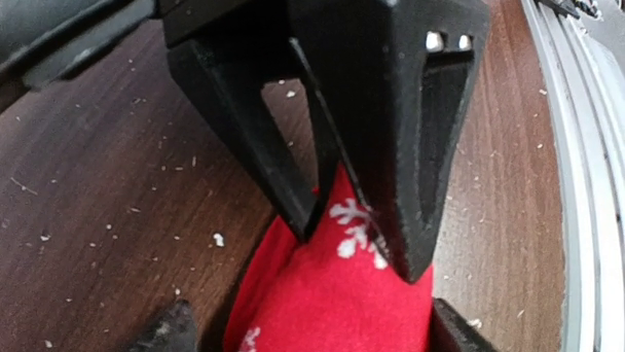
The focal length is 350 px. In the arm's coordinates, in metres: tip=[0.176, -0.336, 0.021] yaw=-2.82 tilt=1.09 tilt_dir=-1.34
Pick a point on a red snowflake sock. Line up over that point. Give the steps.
Red snowflake sock: at (324, 309)
Going straight down, the gripper lands at: (308, 318)
Error right in the picture ≈ 0.000 m
Error up in the picture ≈ 0.000 m
Picture right, in the arm's axes = (cos(yaw), sin(yaw)) = (cos(-2.82), sin(-2.82)) = (-0.949, -0.316)
Picture up, in the arm's axes = (-sin(yaw), cos(yaw)) = (0.316, -0.949)
Move = error right · picture right + error up · picture up = 0.000 · (-0.949, -0.316) + 0.000 · (0.316, -0.949) = (0.000, 0.000) m
Target = tip + move = (0.176, -0.336) + (0.000, 0.000) = (0.176, -0.336) m
Length of the move = √(0.000² + 0.000²) = 0.000 m
Lined up before moving (within 0.02 m)? 0.000 < 0.02, so yes
